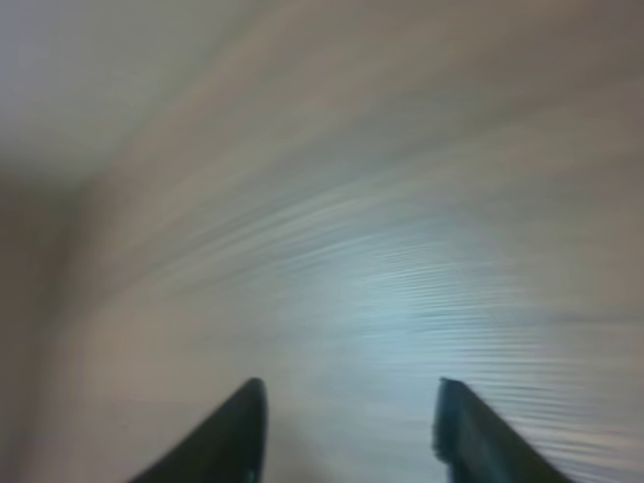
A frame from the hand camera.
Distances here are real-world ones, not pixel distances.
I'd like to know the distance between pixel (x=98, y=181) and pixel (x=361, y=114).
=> 79.0 centimetres
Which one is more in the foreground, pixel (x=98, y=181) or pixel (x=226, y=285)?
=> Pixel (x=226, y=285)
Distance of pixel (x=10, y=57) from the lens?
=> 61.9 centimetres
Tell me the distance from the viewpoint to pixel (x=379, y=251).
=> 27.9 centimetres
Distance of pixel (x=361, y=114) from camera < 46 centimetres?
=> Yes
